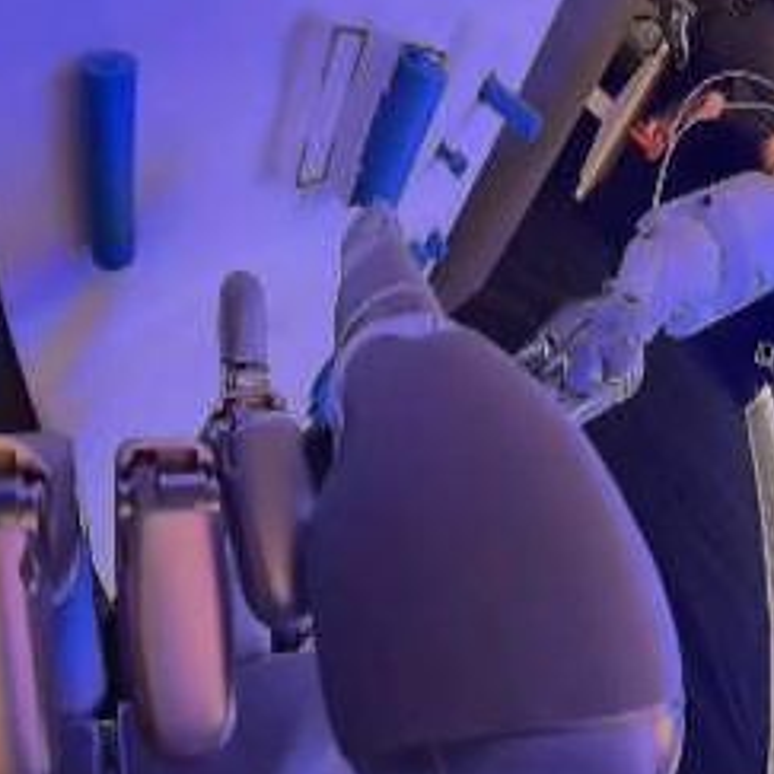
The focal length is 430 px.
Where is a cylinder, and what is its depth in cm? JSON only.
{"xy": [106, 81], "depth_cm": 8.1}
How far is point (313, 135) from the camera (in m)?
0.155
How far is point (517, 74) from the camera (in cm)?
29.6
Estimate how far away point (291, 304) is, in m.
0.247
